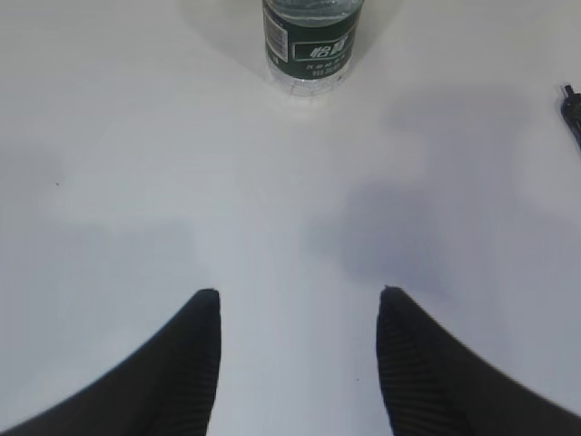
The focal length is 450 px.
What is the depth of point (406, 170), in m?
0.311
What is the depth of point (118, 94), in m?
0.327
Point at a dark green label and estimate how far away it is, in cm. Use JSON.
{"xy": [309, 41], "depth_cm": 26.1}
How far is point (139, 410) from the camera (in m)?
0.067
